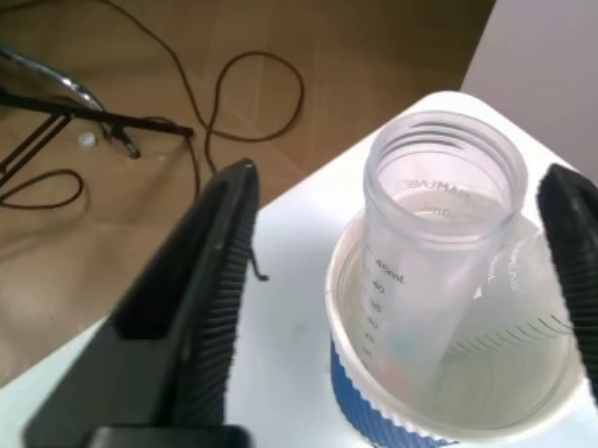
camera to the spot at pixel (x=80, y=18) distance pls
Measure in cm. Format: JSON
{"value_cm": 151.0}
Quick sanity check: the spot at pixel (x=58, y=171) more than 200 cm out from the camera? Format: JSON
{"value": false}
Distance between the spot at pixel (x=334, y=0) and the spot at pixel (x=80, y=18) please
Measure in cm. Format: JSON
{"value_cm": 75.3}
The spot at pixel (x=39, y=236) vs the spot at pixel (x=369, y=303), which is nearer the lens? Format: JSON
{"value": "spot at pixel (x=369, y=303)"}
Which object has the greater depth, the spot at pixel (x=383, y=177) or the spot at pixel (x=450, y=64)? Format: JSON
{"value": "spot at pixel (x=450, y=64)"}
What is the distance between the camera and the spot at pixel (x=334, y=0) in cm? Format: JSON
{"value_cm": 160.7}
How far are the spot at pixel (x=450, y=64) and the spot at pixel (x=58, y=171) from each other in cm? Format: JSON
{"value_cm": 108.3}
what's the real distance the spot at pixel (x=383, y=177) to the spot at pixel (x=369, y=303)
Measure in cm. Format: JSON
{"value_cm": 3.8}
